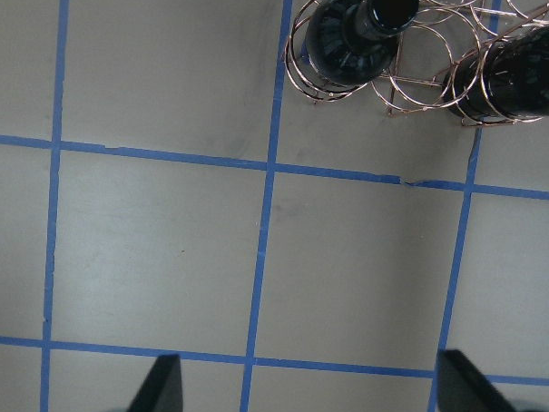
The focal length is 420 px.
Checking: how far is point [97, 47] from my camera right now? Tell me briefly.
461 mm, roughly.

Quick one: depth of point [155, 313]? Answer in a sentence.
I'd estimate 503 mm.

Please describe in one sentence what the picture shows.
A pale surface marked with a grid of blue lines is seen from above, with dark bottles in a copper-coloured wire rack at the top and dark gripper tips at the bottom edge.

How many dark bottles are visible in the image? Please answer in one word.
Two

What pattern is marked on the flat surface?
A grid of blue lines

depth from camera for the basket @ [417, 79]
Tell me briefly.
About 475 mm from the camera.

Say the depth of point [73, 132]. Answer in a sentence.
I'd estimate 472 mm.

